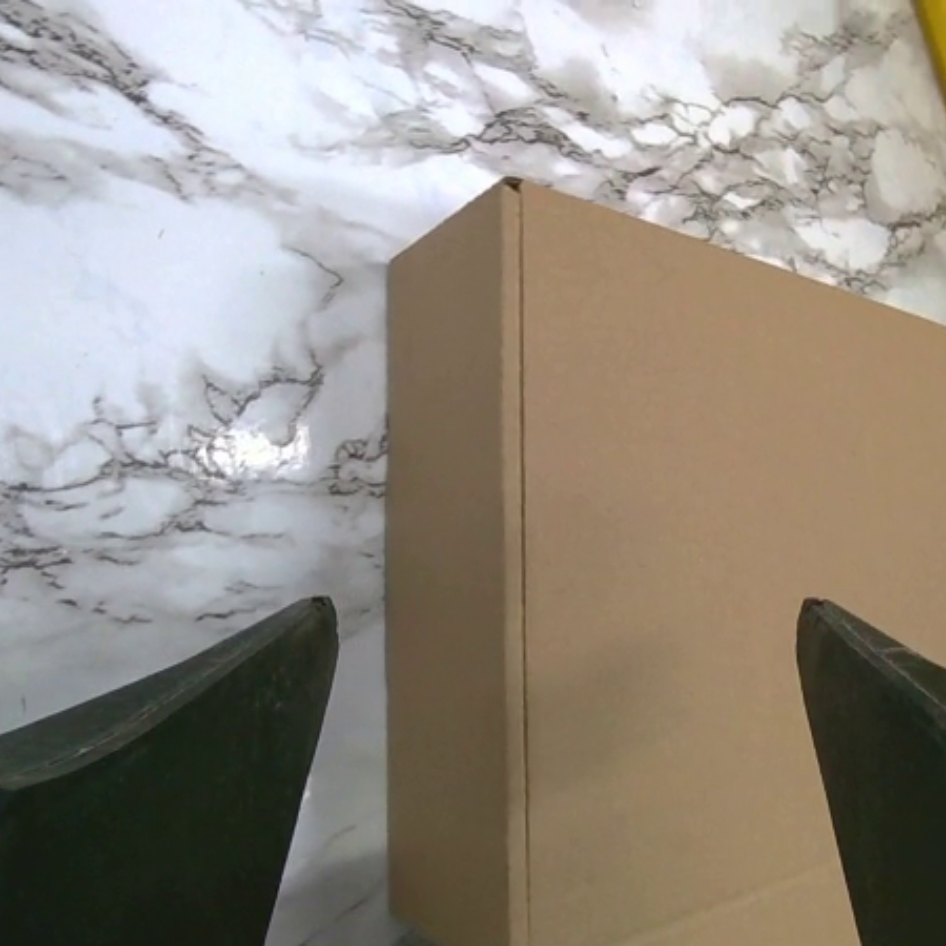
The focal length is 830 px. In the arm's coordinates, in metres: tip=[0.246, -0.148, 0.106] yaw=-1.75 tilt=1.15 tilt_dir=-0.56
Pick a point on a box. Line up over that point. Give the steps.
Box: at (741, 589)
Spot straight below the gripper: (352, 622)
Offset right in the picture ≈ 0.086 m
Offset up in the picture ≈ 0.008 m
Picture right, in the arm's axes = (cos(yaw), sin(yaw)) = (cos(-1.75), sin(-1.75)) = (-0.178, -0.984)
Picture up, in the arm's axes = (-sin(yaw), cos(yaw)) = (0.984, -0.178)
Move = offset right · picture right + offset up · picture up = 0.086 · (-0.178, -0.984) + 0.008 · (0.984, -0.178) = (-0.007, -0.086) m
Target = tip + move = (0.246, -0.148) + (-0.007, -0.086) = (0.239, -0.234) m
Distance to move = √((-0.007)² + (-0.086)²) = 0.086 m
Lined up already (within 0.02 m)? 0.086 ≥ 0.02, so no
